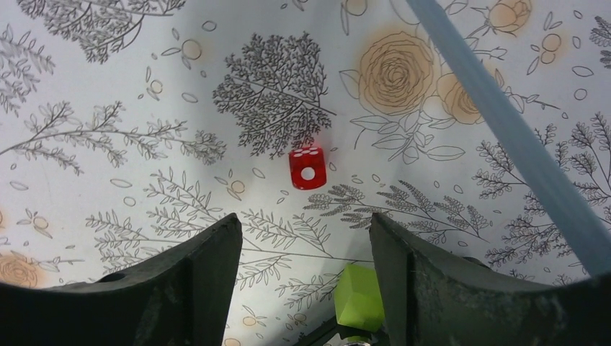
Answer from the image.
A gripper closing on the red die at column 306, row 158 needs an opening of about 1.6 cm.
